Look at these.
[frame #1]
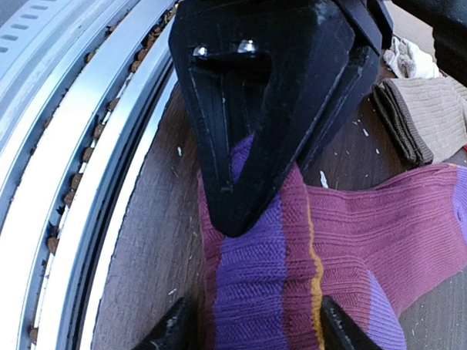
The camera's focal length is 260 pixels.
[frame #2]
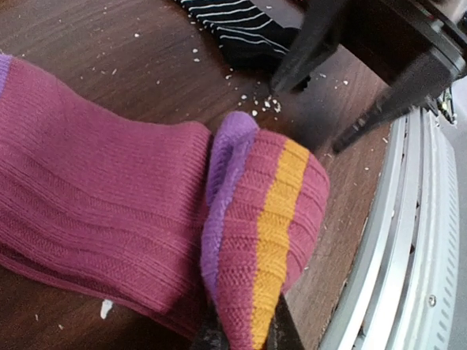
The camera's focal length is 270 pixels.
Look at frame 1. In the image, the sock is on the right.
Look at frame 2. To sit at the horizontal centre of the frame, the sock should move right.
